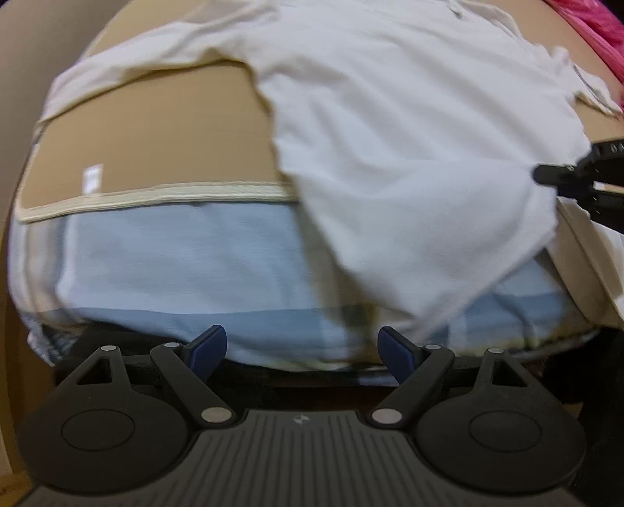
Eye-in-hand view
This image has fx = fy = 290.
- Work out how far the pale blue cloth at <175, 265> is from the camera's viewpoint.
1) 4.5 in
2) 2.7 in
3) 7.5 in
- 3
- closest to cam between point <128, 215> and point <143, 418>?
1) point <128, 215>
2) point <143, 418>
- 2
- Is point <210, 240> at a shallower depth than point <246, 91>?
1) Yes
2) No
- 1
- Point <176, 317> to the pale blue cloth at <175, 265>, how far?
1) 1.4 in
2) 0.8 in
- 1
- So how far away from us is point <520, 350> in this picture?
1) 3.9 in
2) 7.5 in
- 2
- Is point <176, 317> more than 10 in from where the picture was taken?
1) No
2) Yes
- 1
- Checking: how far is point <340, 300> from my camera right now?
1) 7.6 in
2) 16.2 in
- 1
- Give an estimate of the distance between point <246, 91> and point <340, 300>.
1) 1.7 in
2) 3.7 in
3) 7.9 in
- 3
